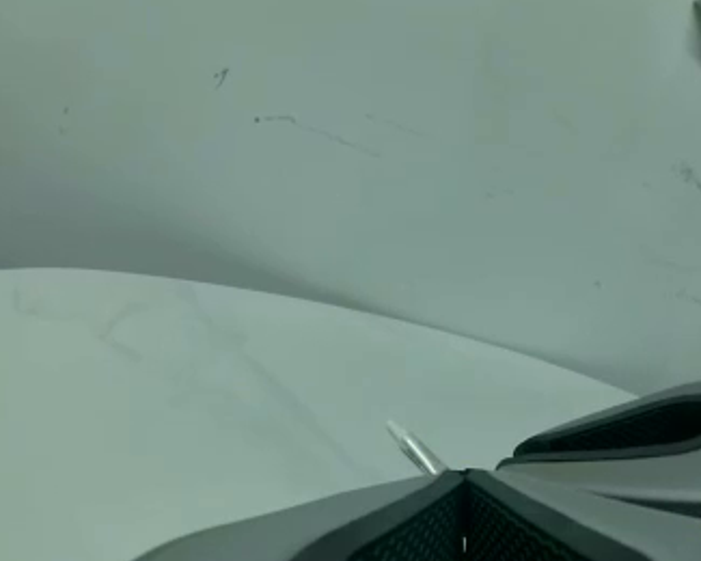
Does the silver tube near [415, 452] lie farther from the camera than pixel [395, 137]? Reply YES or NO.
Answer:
NO.
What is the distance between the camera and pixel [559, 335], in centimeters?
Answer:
The camera is 36.8 centimeters from pixel [559, 335].
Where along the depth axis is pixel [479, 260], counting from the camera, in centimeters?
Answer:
35.9 centimeters from the camera.
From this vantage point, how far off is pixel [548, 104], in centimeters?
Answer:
Close to 29.1 centimeters.
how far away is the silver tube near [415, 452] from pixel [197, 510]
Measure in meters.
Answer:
They're about 0.136 meters apart.
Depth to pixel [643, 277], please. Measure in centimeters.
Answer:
Around 32.1 centimeters.
